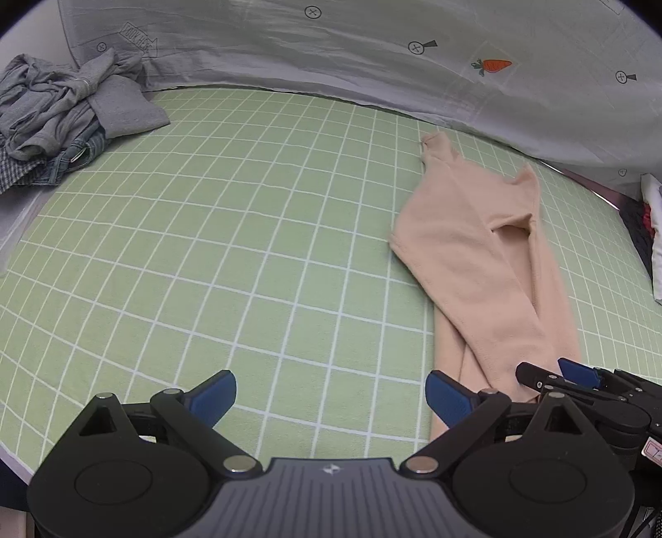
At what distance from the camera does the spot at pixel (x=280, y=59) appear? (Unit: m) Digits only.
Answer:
0.446
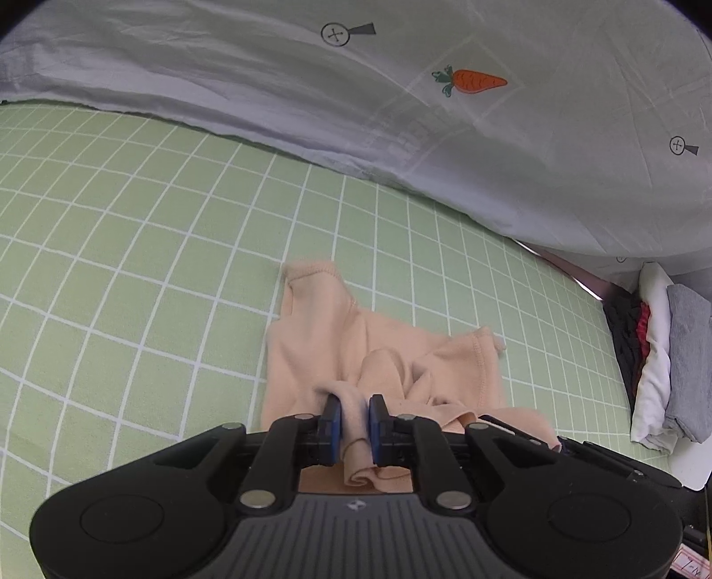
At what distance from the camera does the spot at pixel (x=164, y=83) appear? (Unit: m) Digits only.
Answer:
0.242
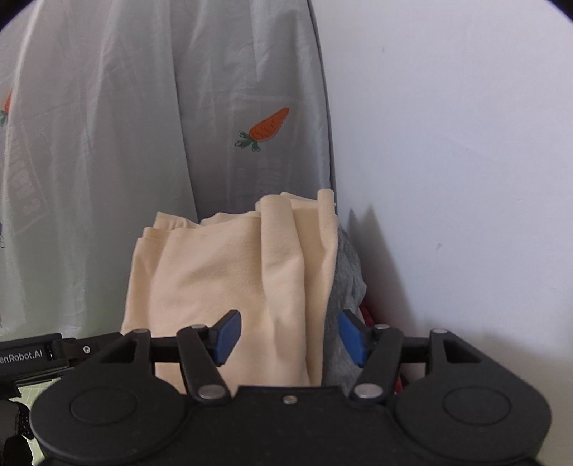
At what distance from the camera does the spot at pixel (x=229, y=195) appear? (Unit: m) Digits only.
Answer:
0.330
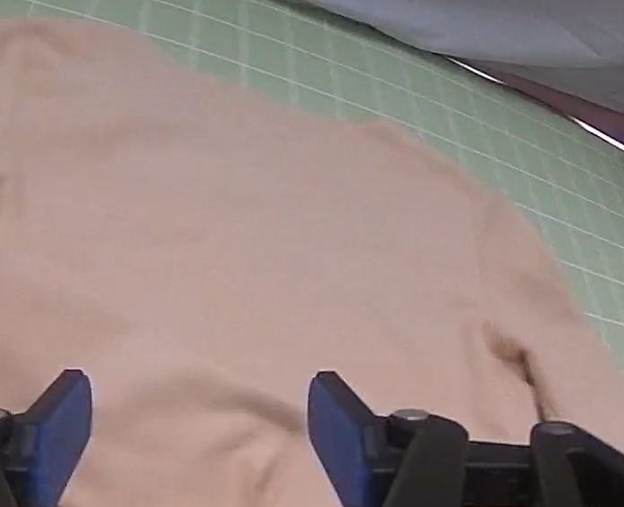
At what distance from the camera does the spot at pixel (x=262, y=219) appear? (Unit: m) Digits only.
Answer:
0.379
